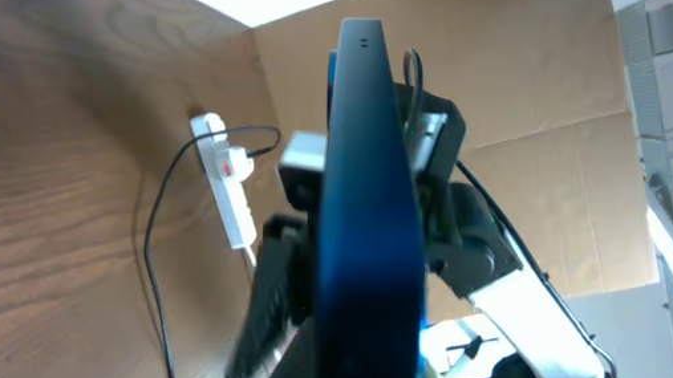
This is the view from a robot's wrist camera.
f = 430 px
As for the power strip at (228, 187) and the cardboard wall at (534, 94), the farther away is the cardboard wall.
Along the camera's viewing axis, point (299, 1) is nine hundred twenty-two millimetres out.
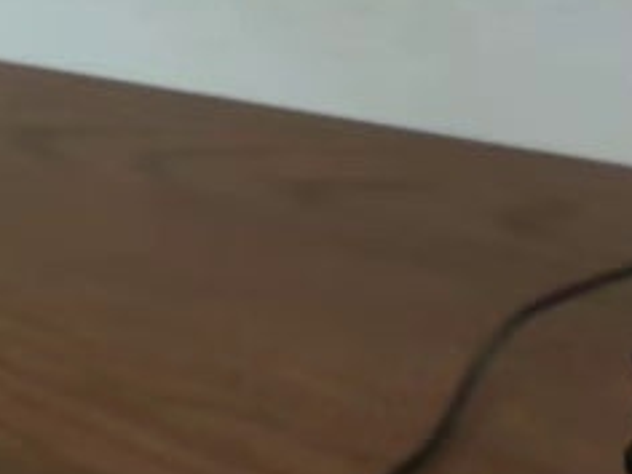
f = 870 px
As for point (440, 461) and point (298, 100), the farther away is point (298, 100).
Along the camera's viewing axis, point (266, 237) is five hundred sixteen millimetres out.
